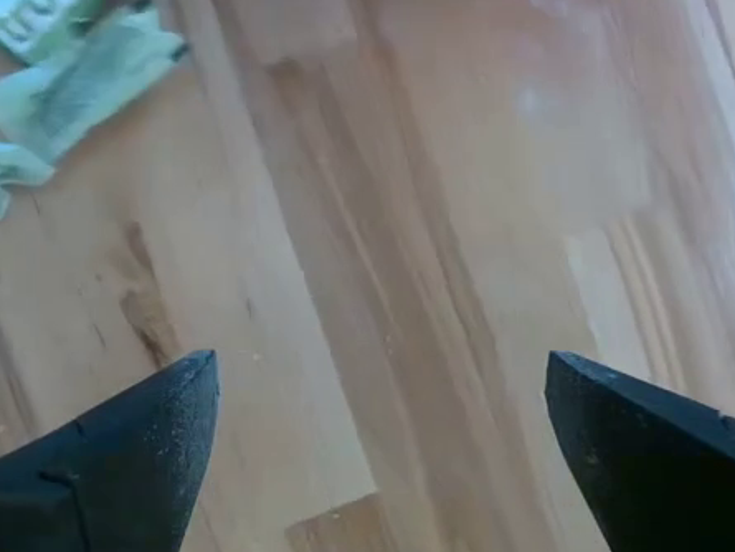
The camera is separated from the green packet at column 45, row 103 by 16.6 centimetres.
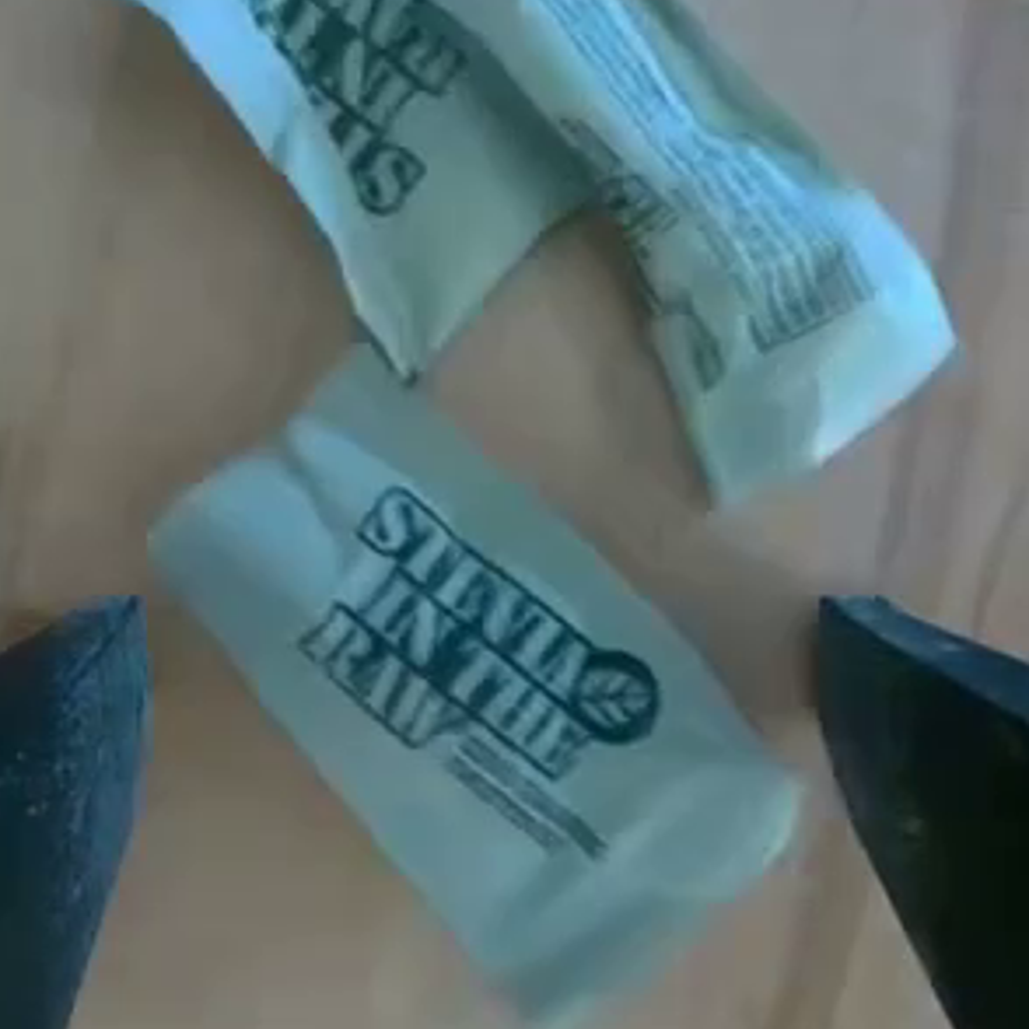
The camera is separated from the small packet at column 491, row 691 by 9.8 centimetres.
